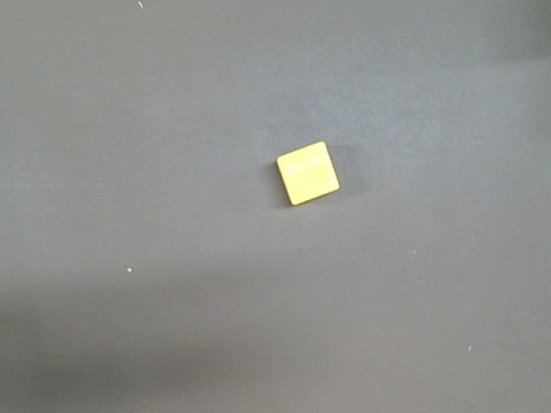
Find the true width of the yellow block located at (306,169). (Unit: m) Just the number.

0.051

distance from camera to the yellow block located at (306,169)? (Unit: m) Just the number.

0.547

